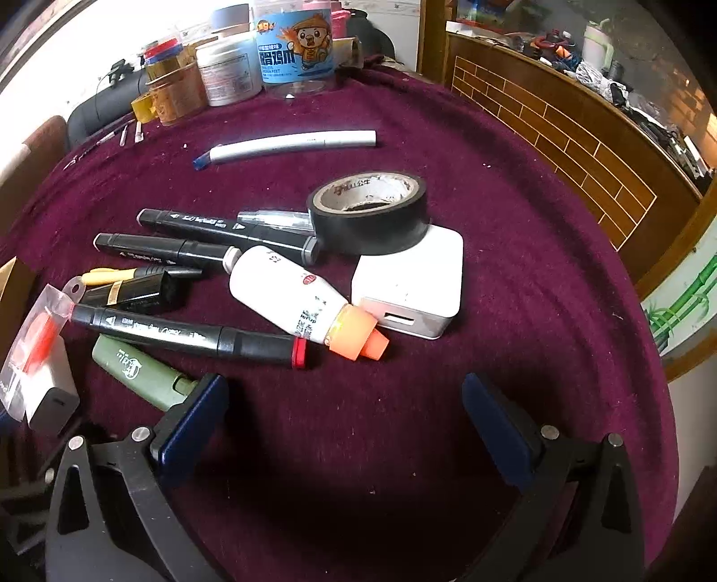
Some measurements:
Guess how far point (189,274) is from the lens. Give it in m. 0.134 m.
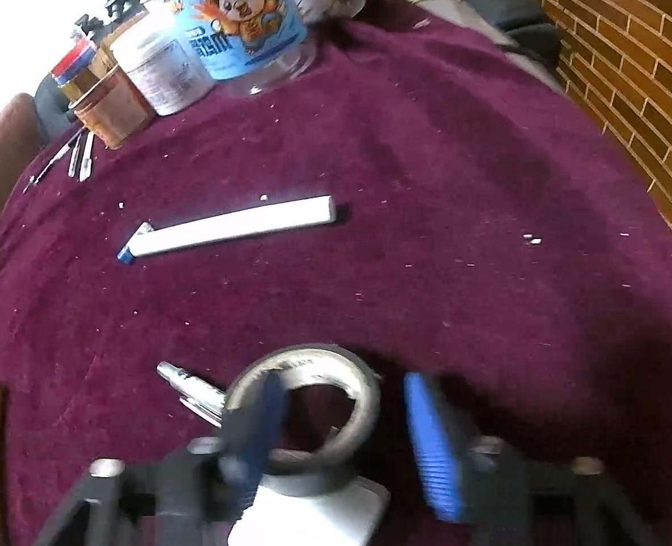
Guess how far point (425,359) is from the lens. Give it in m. 0.134 m.
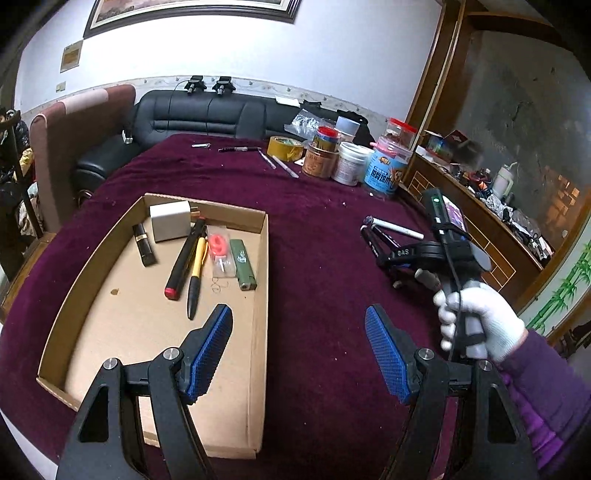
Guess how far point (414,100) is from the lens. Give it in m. 1.310 m.
